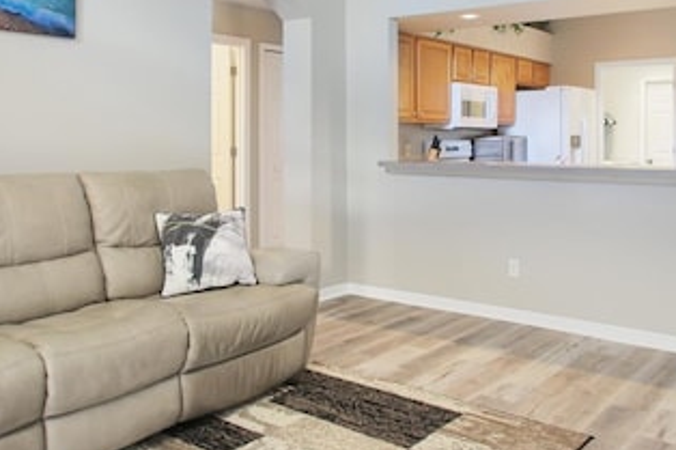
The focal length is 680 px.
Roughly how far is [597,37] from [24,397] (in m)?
6.87

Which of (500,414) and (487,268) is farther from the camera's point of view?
(487,268)

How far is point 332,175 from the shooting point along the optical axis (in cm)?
495

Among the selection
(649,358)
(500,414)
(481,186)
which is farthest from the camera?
(481,186)

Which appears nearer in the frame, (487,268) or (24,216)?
(24,216)

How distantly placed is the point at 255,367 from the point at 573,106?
16.6 ft

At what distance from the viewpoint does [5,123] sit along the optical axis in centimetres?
326

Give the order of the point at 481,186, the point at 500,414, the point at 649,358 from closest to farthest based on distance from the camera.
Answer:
the point at 500,414
the point at 649,358
the point at 481,186

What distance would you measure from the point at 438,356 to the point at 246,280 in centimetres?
116

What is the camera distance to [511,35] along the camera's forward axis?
6.92m

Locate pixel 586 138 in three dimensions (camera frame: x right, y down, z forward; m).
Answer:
(2.74, -0.94, 7.10)

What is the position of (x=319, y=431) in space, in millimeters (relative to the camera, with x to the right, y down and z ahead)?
(-57, 822, 2874)

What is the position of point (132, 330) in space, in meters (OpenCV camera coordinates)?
(-0.73, 0.37, 2.62)

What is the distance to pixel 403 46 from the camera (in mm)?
5562

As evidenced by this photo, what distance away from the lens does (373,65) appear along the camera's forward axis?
486 centimetres

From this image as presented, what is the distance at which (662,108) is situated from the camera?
26.5 feet

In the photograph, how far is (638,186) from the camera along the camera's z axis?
3.73m

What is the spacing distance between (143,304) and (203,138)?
138cm

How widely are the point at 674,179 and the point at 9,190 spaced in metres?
3.27

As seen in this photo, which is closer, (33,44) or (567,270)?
(33,44)

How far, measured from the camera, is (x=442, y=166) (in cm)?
461

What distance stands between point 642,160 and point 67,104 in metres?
6.97

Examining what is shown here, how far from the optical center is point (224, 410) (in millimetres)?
3111
